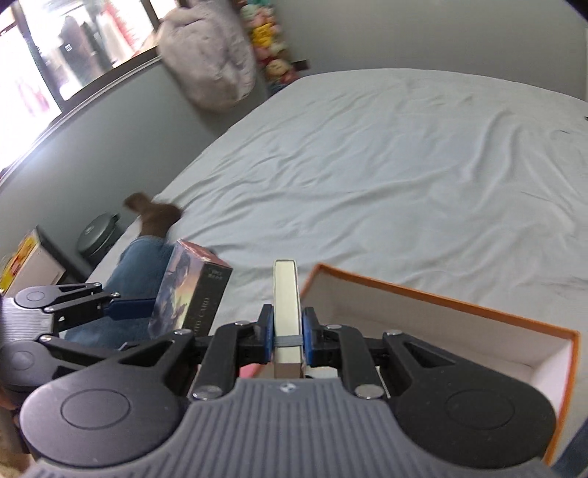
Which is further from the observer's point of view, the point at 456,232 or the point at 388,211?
the point at 388,211

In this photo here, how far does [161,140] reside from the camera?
1.509 m

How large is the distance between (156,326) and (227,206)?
489 millimetres

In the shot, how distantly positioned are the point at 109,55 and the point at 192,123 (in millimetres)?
1089

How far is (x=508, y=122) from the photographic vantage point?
0.548 m

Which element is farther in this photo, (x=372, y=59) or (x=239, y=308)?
(x=372, y=59)

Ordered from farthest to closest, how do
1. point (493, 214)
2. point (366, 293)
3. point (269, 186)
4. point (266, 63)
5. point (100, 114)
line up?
1. point (266, 63)
2. point (100, 114)
3. point (269, 186)
4. point (493, 214)
5. point (366, 293)

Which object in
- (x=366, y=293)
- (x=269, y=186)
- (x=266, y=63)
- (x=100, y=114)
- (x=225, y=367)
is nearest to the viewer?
(x=225, y=367)

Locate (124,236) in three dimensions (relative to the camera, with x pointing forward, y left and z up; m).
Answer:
(0.752, 0.514, 0.022)

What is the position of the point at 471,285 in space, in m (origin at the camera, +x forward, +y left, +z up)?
(0.338, -0.271, -0.063)

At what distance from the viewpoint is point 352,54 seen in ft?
5.677

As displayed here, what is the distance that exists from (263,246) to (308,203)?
13.1 cm

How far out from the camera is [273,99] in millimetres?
1117

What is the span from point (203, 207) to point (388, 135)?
0.521 metres

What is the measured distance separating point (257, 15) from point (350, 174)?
1975mm

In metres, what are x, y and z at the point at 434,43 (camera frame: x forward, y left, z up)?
(1.309, -1.012, 1.379)

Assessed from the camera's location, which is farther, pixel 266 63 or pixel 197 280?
pixel 266 63

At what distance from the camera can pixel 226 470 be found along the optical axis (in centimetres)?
3.4

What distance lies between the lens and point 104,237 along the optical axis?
1.017 meters

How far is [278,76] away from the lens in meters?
2.039

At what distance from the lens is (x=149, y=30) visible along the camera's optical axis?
4.297ft

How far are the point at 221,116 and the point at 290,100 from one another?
40.46 inches

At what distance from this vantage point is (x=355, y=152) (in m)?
0.632
